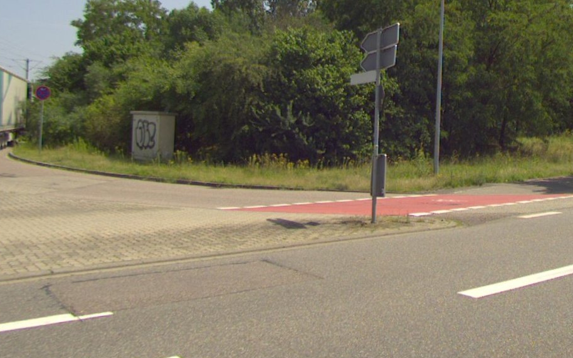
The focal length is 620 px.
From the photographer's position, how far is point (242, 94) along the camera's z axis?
79.7 ft

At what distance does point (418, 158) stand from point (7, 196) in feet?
49.0

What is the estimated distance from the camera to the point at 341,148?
79.5 feet

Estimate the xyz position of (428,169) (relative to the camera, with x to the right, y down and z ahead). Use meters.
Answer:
(5.13, -0.31, 22.00)

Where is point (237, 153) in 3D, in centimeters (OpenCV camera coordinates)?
(-179, -96, 2423)

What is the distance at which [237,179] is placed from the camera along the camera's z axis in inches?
814

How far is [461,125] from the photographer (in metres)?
27.9

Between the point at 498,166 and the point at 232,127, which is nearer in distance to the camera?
the point at 498,166

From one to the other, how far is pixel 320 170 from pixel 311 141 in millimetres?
1503

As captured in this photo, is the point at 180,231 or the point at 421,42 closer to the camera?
the point at 180,231

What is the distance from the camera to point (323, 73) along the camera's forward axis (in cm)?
2400

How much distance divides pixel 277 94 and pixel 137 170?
5.81 metres

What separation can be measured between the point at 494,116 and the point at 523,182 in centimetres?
891

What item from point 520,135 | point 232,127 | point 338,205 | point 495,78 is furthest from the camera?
point 520,135

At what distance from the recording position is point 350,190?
19304 mm

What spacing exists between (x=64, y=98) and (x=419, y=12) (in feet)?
65.7

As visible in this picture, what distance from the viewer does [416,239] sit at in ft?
30.8

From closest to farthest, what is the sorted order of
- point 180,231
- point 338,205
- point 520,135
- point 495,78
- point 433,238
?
point 433,238
point 180,231
point 338,205
point 495,78
point 520,135

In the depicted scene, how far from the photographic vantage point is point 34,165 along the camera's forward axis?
25.5 m

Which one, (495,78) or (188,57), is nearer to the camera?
(188,57)

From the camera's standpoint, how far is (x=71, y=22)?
41.6 meters

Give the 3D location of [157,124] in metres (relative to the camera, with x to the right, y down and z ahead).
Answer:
(-5.13, -2.16, 26.21)

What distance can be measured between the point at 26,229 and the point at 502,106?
2484cm
